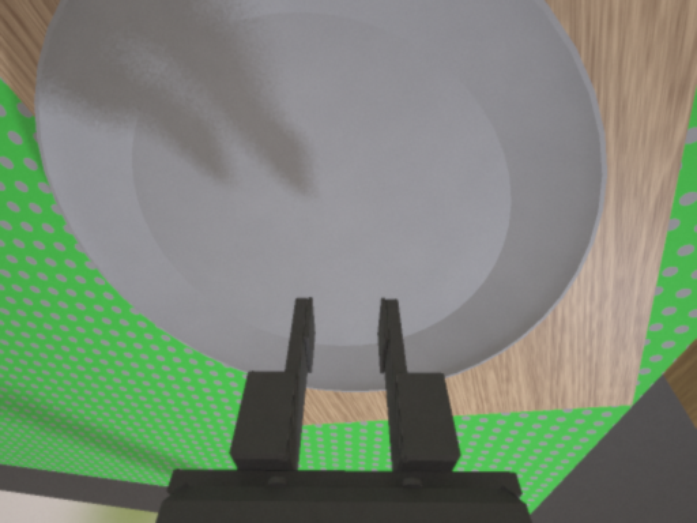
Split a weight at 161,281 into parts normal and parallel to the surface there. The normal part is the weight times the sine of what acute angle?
66°
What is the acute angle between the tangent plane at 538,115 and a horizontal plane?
25°
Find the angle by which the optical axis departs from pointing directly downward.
40°
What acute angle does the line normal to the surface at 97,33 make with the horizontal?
62°
